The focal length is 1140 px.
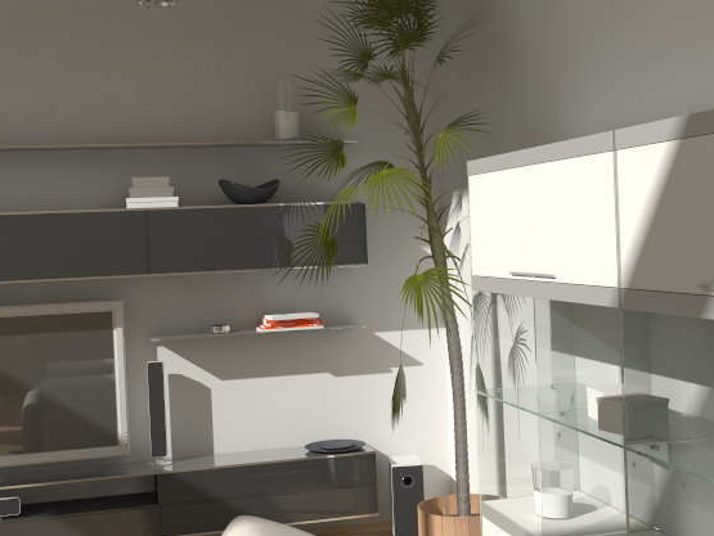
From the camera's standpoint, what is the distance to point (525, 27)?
15.1 feet

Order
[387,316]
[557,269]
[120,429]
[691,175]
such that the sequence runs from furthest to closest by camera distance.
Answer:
[387,316] > [120,429] > [557,269] > [691,175]

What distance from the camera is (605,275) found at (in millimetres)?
3088

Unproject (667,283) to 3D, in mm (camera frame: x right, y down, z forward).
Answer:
(758, 38, 2752)

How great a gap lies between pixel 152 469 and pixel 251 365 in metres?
0.70

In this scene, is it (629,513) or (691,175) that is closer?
(691,175)

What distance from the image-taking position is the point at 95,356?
5381mm

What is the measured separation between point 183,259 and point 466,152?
1.41 m

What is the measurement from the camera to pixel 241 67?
5594mm

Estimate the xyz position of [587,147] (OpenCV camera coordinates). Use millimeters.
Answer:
(644, -338, 3155)

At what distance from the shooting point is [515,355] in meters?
4.23

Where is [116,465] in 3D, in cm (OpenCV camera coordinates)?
(-113, 93, 544)

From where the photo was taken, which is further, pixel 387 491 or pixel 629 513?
pixel 387 491

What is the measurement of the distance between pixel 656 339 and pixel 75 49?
3.42 m

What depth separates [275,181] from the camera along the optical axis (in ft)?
18.2

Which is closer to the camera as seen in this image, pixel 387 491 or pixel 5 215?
pixel 5 215

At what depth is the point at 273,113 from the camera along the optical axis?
563cm

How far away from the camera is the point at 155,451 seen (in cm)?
541

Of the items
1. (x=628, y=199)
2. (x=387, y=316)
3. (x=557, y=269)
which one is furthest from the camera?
(x=387, y=316)

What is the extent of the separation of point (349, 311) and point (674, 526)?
2.88m

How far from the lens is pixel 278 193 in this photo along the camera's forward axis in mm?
5647

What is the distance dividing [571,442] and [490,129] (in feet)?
6.07

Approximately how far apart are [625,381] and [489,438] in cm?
127
